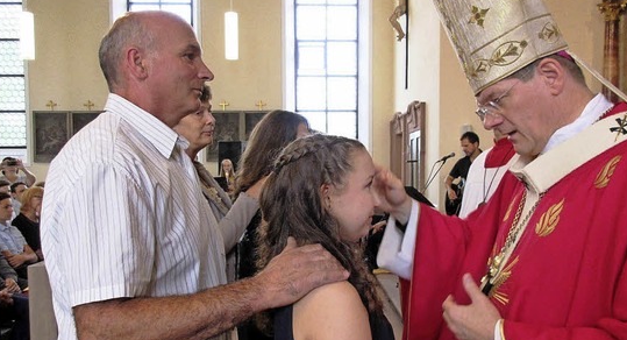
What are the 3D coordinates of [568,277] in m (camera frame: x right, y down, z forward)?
(0.67, 0.28, 1.46)

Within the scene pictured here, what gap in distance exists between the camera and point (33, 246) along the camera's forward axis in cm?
606

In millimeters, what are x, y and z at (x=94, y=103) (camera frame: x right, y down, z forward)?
(-4632, -1418, 11856)

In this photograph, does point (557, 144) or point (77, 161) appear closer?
point (77, 161)

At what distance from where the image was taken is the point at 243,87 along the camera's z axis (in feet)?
38.9

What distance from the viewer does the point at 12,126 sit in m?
12.1

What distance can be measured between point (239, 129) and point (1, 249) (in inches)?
262

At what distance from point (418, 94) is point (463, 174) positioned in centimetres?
268

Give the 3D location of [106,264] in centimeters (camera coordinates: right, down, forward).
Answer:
(-42, 19, 113)

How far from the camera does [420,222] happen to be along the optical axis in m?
2.02

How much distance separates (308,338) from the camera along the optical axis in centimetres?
127

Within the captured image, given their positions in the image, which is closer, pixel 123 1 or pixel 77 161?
pixel 77 161

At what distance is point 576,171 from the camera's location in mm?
1583

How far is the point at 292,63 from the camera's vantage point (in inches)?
481

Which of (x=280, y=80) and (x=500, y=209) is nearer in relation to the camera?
(x=500, y=209)

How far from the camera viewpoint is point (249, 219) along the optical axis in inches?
97.4

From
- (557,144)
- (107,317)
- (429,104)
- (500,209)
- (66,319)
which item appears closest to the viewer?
(107,317)

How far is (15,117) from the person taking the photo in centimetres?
1207

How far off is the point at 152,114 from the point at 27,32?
9379 millimetres

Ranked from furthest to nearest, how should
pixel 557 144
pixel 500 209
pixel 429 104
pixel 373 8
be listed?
pixel 373 8
pixel 429 104
pixel 500 209
pixel 557 144

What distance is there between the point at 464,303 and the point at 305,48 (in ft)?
36.2

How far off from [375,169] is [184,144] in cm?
57

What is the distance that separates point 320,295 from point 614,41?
6271 millimetres
